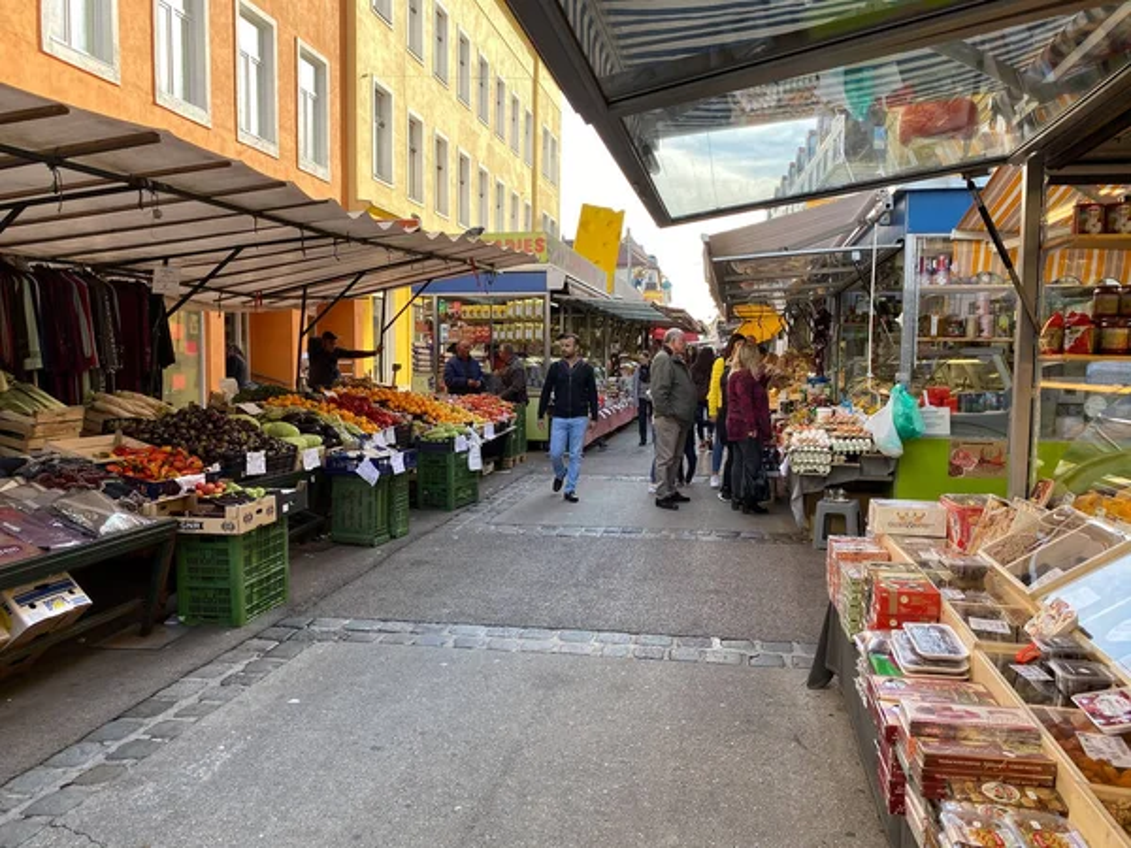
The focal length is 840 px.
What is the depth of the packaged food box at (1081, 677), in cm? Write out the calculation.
Edge pixels: (1056, 685), (1113, 674)
Actual size: about 17.9 cm
Apparent size = sqrt((1113 - 1056)^2 + (685 - 674)^2) = 58 px
Distance = focal length * actual size / apparent size = 840 * 17.9 / 58 = 259.2 cm
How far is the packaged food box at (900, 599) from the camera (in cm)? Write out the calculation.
Edge pixels: (869, 602), (941, 602)
Actual size: about 29.4 cm
Apparent size = 941 - 869 = 72 px
Distance = focal length * actual size / apparent size = 840 * 29.4 / 72 = 343.0 cm
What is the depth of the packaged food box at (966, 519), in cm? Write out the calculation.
Edge pixels: (963, 494), (963, 550)
Actual size: about 30.4 cm
Apparent size = 550 - 494 = 56 px
Distance = focal length * actual size / apparent size = 840 * 30.4 / 56 = 456.0 cm
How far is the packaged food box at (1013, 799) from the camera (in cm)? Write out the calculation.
Edge pixels: (947, 787), (1064, 803)
Actual size: about 32.1 cm
Apparent size = sqrt((1064 - 947)^2 + (803 - 787)^2) = 118 px
Distance = focal length * actual size / apparent size = 840 * 32.1 / 118 = 228.5 cm
